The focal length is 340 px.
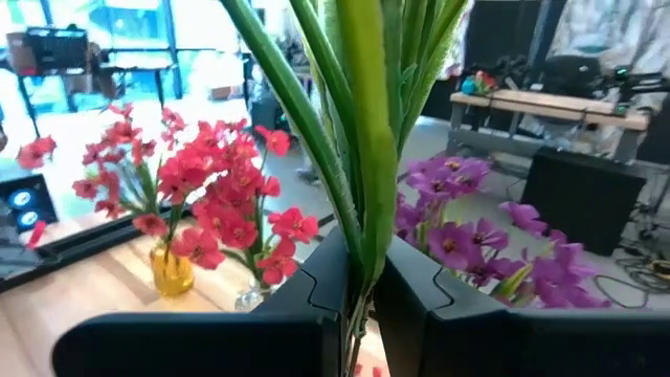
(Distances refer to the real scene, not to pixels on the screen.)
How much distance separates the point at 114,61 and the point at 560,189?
186.61 inches

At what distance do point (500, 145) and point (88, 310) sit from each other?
281.9cm

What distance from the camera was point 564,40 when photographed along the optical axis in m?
3.891

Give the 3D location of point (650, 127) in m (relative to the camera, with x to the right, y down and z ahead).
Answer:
(2.184, -0.398, 2.319)

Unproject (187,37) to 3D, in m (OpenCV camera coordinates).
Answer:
(-1.957, -1.985, 4.532)

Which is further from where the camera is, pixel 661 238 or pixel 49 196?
pixel 661 238

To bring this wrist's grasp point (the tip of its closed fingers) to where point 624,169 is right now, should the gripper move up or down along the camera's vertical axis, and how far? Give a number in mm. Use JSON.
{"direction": "up", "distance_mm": 116}

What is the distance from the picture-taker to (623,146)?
223.3 cm

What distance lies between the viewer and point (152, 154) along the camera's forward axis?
40.9 cm

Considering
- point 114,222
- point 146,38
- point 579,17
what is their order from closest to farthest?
point 114,222
point 579,17
point 146,38

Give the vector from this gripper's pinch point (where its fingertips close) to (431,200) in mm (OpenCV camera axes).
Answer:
(58, -8, 127)

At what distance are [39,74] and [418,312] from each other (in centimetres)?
457.4

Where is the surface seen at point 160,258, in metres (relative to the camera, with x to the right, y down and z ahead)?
(-0.281, 0.118, 0.549)

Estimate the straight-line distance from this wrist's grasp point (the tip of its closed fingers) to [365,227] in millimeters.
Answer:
33

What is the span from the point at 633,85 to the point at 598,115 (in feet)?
1.443

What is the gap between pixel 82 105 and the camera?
12.479 feet

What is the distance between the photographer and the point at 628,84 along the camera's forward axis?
7.534ft

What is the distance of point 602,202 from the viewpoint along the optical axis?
208.5 centimetres

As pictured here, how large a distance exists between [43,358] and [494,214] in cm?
271.4

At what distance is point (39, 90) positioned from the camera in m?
3.510

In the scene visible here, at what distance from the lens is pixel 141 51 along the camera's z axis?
166.42 inches

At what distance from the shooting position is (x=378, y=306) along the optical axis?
9.1cm

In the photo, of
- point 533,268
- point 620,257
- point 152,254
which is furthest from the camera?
point 620,257

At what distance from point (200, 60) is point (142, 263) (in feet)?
15.254

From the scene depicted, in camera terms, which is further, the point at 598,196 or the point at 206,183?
the point at 598,196

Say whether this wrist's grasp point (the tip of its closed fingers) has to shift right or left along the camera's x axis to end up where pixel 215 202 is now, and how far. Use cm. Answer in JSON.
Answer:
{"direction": "left", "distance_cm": 11.9}
